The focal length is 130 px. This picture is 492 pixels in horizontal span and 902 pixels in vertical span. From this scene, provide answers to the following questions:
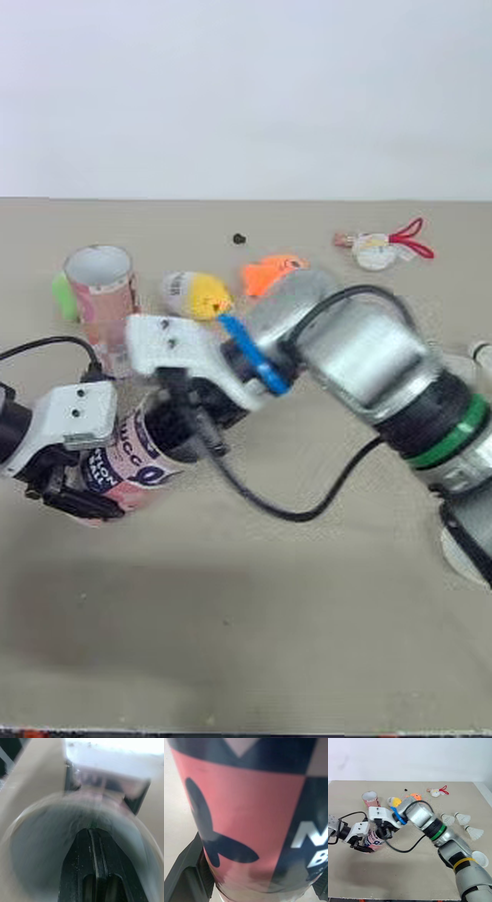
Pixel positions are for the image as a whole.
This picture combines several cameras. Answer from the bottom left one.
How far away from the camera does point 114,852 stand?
0.064 metres

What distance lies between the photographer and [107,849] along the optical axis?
0.065 metres

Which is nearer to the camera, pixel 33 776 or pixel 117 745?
pixel 117 745

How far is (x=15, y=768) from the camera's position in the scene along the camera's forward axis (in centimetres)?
25.1

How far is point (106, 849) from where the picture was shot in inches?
2.56

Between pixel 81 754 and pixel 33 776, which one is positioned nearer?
pixel 81 754

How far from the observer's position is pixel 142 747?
55 millimetres

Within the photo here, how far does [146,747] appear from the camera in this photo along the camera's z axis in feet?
0.180

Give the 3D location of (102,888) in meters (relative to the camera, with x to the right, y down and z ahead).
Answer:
(0.009, 0.030, 0.058)

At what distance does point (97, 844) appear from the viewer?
6.8cm

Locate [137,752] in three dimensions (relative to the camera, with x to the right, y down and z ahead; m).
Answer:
(0.023, -0.028, 0.055)

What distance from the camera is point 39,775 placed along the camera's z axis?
0.241 m

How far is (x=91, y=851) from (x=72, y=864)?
0.035 ft

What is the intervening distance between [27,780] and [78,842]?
0.211m

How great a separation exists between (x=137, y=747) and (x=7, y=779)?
250 mm
